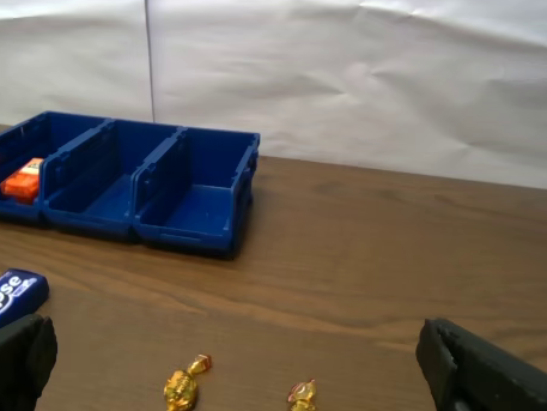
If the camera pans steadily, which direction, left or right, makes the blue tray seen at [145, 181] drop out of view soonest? Right
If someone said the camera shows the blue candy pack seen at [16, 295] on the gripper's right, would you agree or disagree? Disagree
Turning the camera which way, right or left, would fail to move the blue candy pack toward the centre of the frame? Right
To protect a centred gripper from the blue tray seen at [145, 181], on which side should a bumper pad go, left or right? Left
